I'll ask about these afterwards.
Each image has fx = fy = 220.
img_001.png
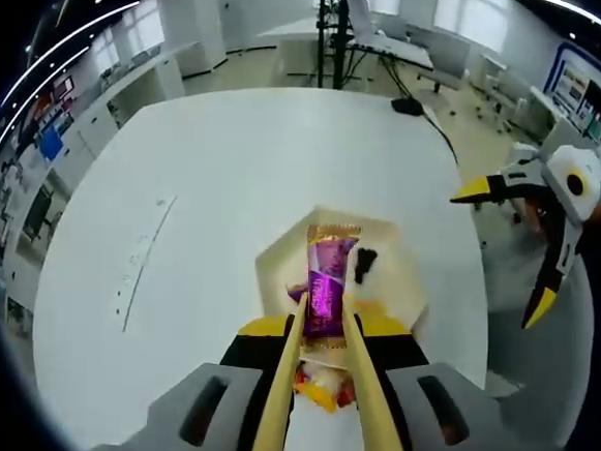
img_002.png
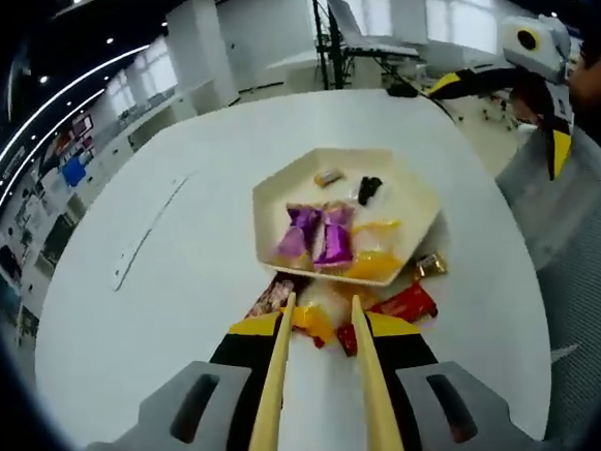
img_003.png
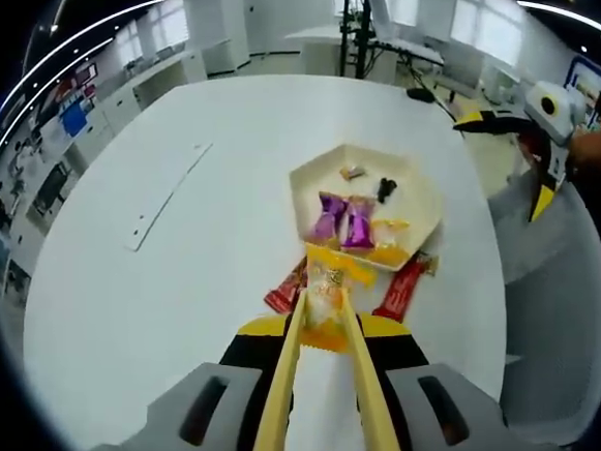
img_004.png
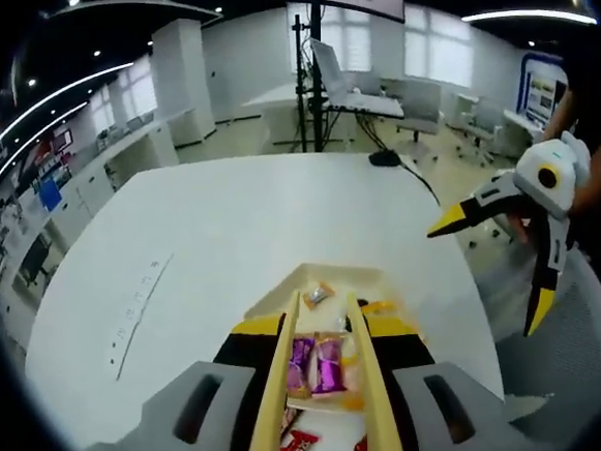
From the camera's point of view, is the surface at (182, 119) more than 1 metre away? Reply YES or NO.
YES
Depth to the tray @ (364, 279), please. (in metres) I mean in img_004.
0.298 metres
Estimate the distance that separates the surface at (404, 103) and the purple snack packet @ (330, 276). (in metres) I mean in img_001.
0.565 metres
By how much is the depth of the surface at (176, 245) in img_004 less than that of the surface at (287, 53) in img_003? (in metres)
3.265 metres
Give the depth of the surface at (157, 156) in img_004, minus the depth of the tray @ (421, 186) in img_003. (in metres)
2.006 metres
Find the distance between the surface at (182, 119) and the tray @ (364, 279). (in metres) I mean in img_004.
4.297 metres
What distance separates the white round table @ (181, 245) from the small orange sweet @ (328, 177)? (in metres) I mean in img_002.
0.232 metres
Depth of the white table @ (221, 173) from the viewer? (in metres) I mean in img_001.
0.407 metres
